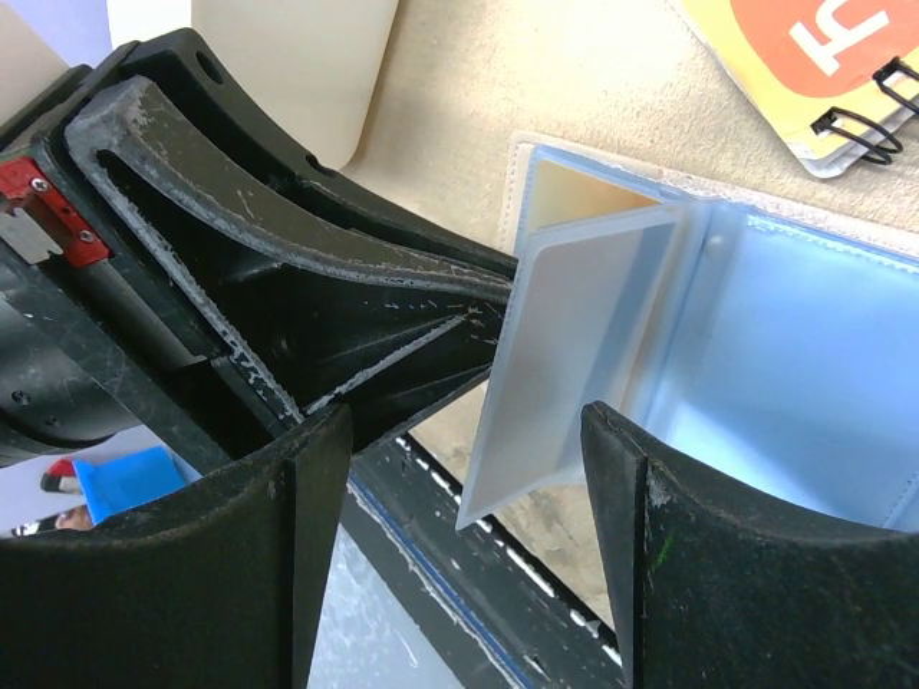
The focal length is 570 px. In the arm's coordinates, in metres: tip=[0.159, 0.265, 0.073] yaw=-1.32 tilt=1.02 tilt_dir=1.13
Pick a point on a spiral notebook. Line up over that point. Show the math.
Spiral notebook: pixel (827, 68)
Spot straight below the gripper: (605, 365)
Offset right in the image ≈ 0.056 m
Offset up in the image ≈ 0.081 m
Image right, in the arm's axes = (cos(yaw), sin(yaw)) = (cos(-1.32), sin(-1.32)) = (0.248, -0.969)
Image up, in the arm's axes = (-sin(yaw), cos(yaw)) = (0.969, 0.248)
Move = offset right × image right + offset up × image up = 0.056 × (0.248, -0.969) + 0.081 × (0.969, 0.248) = (0.092, -0.034) m
Goal = tip + move = (0.159, 0.265) + (0.092, -0.034) = (0.251, 0.231) m
Distance to move = √(0.092² + (-0.034)²) = 0.098 m
Lined up to begin with (within 0.02 m)? 0.098 ≥ 0.02, so no
